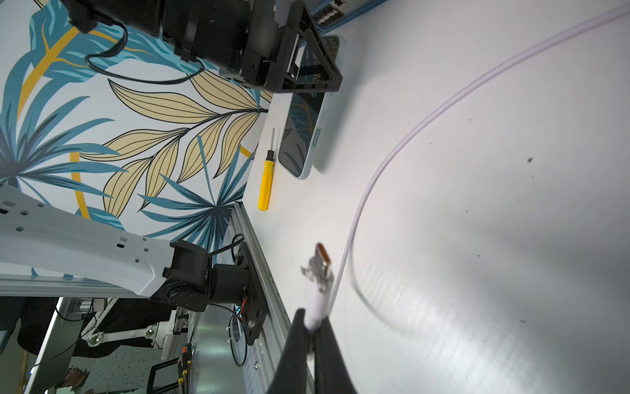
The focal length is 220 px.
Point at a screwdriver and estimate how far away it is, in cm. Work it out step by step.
Pixel: (267, 173)
Opposite edges: (262, 210), (274, 129)
Size in the image = √((274 - 262)² + (210 - 129)²) = 82 px
Real size ≈ 15.9 cm
Distance from the camera = focal length · real size / size in the image = 220 · 15.9 / 82 = 42.7 cm
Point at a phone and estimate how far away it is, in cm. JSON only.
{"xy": [300, 136], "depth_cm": 24.9}
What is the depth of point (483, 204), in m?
0.128
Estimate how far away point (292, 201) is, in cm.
34.0
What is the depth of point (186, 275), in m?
0.308
